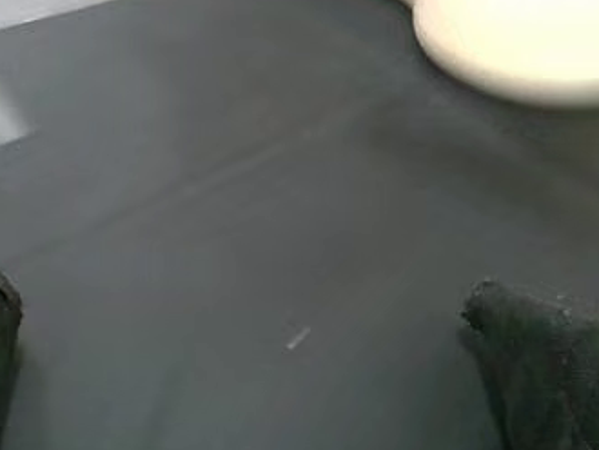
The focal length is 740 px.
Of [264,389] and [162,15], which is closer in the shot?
[264,389]

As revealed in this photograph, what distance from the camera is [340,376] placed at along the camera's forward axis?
0.391 feet

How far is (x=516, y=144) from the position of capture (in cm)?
18.8

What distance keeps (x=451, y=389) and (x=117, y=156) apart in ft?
0.301

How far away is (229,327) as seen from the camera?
0.127 metres

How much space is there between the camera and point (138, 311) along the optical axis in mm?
128

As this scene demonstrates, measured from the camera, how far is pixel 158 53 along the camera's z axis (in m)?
0.203

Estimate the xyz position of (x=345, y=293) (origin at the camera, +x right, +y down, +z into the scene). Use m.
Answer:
(0.008, 0.013, 0.137)

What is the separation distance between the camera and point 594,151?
0.623 feet

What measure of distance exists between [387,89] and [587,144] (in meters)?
0.051

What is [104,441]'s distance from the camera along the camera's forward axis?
10.5cm

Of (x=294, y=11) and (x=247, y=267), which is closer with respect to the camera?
(x=247, y=267)

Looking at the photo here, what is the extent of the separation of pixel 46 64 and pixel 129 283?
89 millimetres

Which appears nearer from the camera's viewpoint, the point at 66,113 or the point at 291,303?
the point at 291,303

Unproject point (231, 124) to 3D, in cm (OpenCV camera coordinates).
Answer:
(-1.7, -2.4, 18.1)

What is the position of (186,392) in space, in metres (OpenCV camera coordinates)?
(-0.018, 0.027, 0.114)

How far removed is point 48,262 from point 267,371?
49mm

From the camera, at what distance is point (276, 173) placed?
0.168m

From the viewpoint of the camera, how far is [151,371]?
0.382 feet

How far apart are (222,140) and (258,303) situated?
0.184ft

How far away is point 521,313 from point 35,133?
0.396ft
